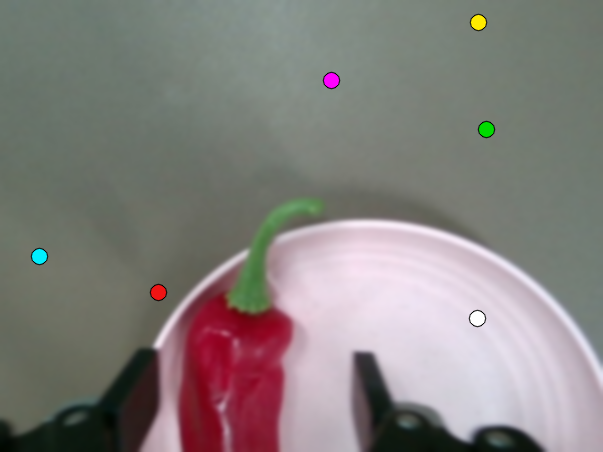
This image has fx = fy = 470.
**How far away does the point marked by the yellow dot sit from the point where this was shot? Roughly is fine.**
From the lens, the point marked by the yellow dot is about 21 cm away.

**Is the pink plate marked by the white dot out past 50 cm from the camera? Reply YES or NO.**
NO.

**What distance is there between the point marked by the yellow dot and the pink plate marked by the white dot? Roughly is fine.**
The point marked by the yellow dot and the pink plate marked by the white dot are 13 cm apart.

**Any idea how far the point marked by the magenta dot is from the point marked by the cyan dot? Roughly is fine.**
Straight-line distance, the point marked by the magenta dot to the point marked by the cyan dot: 17 cm.

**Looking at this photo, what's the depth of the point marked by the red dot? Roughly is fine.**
Along the camera's viewing axis, the point marked by the red dot is 23 cm out.

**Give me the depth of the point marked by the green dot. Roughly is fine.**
The depth of the point marked by the green dot is 21 cm.

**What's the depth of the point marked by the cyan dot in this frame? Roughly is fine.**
The distance from the camera to the point marked by the cyan dot is 23 cm.

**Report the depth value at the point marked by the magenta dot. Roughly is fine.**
The point marked by the magenta dot has a depth from the camera of 21 cm.

